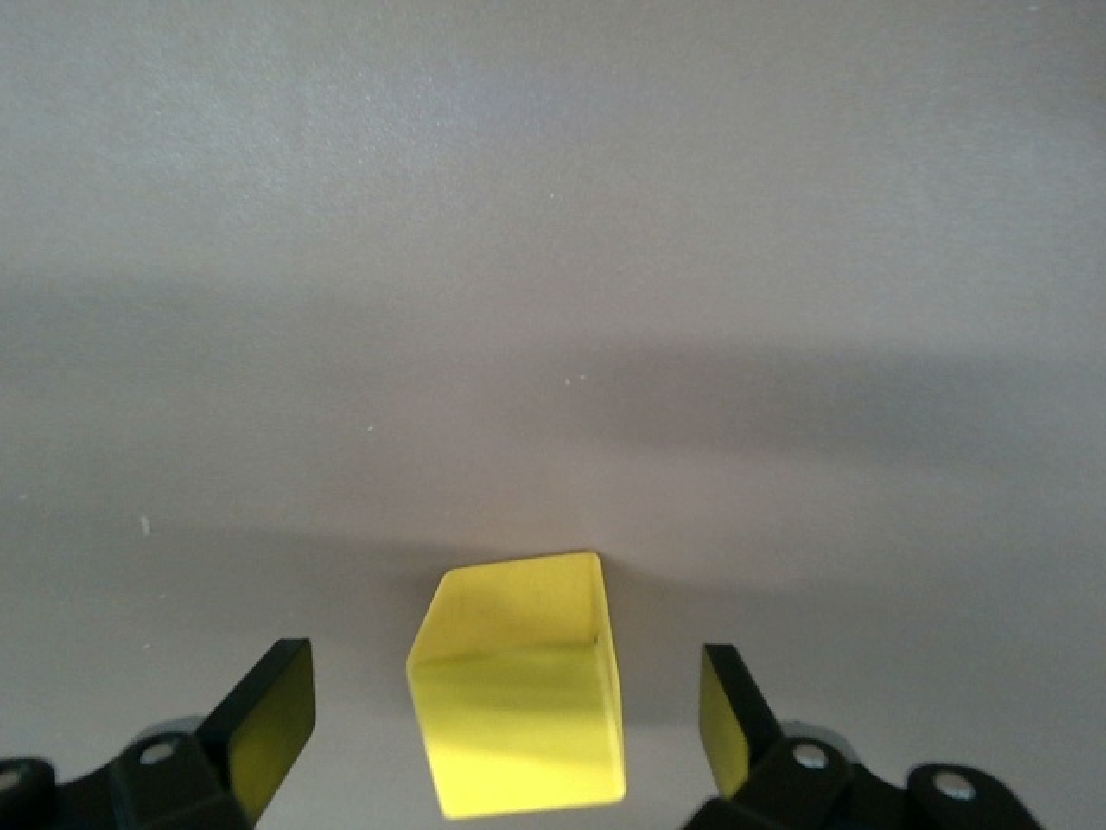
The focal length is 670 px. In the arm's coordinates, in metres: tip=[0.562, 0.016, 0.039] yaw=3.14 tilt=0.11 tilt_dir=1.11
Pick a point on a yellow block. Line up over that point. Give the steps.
Yellow block: pixel (512, 673)
Spot straight below the gripper: (513, 661)
Error right in the picture ≈ -0.001 m
Error up in the picture ≈ -0.003 m
Picture right, in the arm's axes = (cos(yaw), sin(yaw)) = (cos(3.14), sin(3.14)) = (-1.000, 0.002)
Picture up, in the arm's axes = (-sin(yaw), cos(yaw)) = (-0.002, -1.000)
Move = error right * picture right + error up * picture up = -0.001 * (-1.000, 0.002) + (-0.003) * (-0.002, -1.000) = (0.001, 0.003) m
Goal = tip + move = (0.562, 0.016) + (0.001, 0.003) = (0.563, 0.019) m
Length of the move = sqrt(0.001^2 + 0.003^2) = 0.003 m
Lined up to begin with (within 0.02 m)? 0.003 < 0.02, so yes
